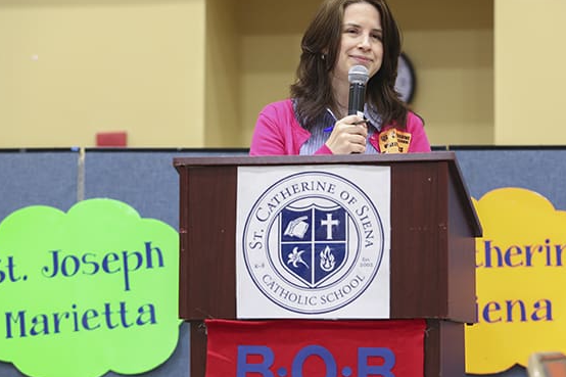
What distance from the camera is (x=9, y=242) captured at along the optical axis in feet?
27.8

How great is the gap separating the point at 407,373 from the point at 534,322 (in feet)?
12.4

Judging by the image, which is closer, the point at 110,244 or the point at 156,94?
the point at 110,244

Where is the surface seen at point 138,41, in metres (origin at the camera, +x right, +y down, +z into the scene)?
(-0.87, -0.89, 12.19)

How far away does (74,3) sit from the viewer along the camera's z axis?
40.4ft

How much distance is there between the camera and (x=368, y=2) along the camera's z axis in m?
5.59

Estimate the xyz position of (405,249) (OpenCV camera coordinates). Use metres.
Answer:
(0.25, 0.13, 4.19)

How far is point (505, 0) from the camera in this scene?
37.7 feet

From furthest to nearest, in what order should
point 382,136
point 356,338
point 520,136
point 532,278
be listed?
point 520,136, point 532,278, point 382,136, point 356,338

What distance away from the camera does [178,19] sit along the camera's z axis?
12.1 metres

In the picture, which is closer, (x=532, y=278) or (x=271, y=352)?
(x=271, y=352)

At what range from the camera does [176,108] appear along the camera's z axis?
12093 millimetres

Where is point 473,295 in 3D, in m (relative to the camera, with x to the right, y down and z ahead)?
(0.49, 0.28, 5.20)

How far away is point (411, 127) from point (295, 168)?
4.63 ft

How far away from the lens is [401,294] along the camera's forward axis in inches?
164

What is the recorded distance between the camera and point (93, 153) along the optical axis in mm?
8566

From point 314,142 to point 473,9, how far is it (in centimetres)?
753

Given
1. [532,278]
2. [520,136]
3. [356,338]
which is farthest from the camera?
[520,136]

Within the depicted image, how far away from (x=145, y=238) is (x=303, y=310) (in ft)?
13.8

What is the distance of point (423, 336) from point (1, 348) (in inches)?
176

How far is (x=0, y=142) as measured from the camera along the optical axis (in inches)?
488

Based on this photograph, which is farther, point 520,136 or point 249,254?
point 520,136

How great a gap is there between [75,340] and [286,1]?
5506 millimetres
